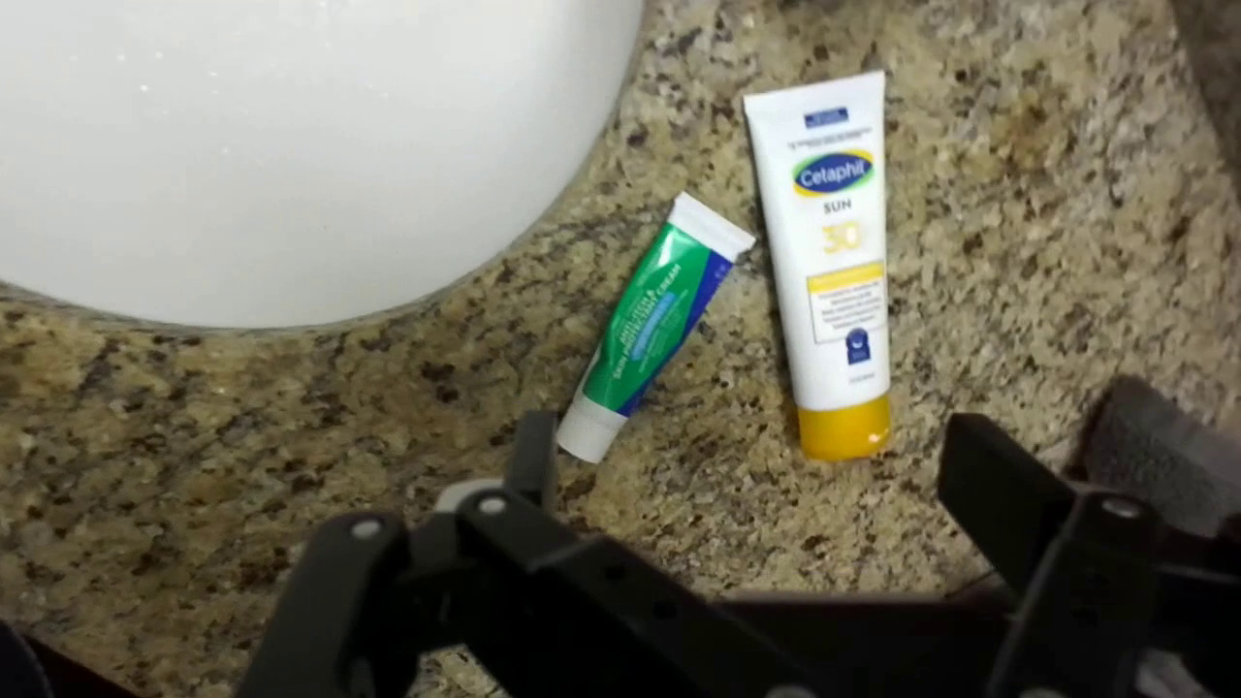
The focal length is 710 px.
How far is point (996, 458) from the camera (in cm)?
13.7
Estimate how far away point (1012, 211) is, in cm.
32.5
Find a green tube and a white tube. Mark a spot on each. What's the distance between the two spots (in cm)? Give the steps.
Green tube: at (653, 331), depth ≈ 29.3 cm
White tube: at (828, 266), depth ≈ 29.3 cm
Difference in the image plane ≈ 7.7 cm
Depth difference = 29.3 − 29.3 = 0.0 cm
Straight-line distance = √(difference in the image plane² + depth difference²) = √(7.7² + 0.0²) = 7.7 cm
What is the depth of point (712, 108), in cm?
27.9
